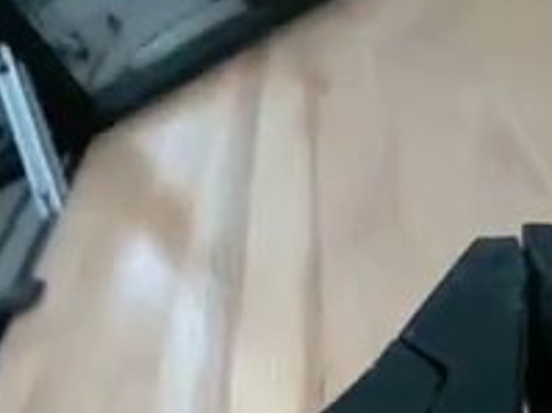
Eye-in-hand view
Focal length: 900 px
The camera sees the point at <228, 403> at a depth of 37.5 centimetres.
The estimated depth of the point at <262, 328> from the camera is 39.8 centimetres.
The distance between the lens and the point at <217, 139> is 57.5 centimetres.
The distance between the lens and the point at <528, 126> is 38.9 centimetres.
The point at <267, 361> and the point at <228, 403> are 2.2 centimetres apart.
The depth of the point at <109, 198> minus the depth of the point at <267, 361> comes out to 22.9 centimetres.
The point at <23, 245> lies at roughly 63.0 centimetres from the camera.
